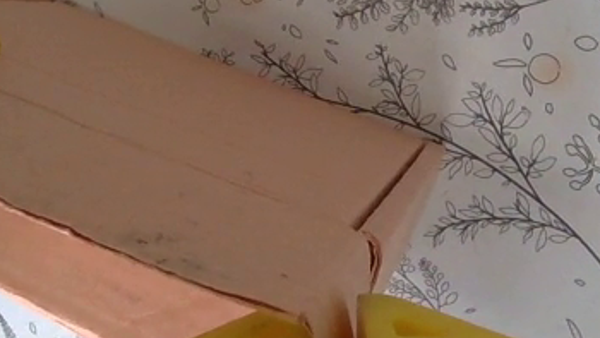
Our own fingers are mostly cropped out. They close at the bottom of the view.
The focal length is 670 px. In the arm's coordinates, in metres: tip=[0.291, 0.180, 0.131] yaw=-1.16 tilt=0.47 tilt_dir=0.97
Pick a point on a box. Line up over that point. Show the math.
Box: pixel (146, 191)
Spot straight below the gripper: (373, 273)
Gap right in the image ≈ -0.034 m
Gap up in the image ≈ 0.016 m
Image right, in the arm's axes = (cos(yaw), sin(yaw)) = (cos(-1.16), sin(-1.16)) = (0.399, -0.917)
Image up, in the arm's axes = (-sin(yaw), cos(yaw)) = (0.917, 0.399)
Move = gap right · image right + gap up · image up = -0.034 · (0.399, -0.917) + 0.016 · (0.917, 0.399) = (0.001, 0.038) m
Goal = tip + move = (0.291, 0.180) + (0.001, 0.038) = (0.292, 0.218) m
Distance to move = √(0.001² + 0.038²) = 0.038 m
Lined up already (within 0.02 m)? 0.038 ≥ 0.02, so no
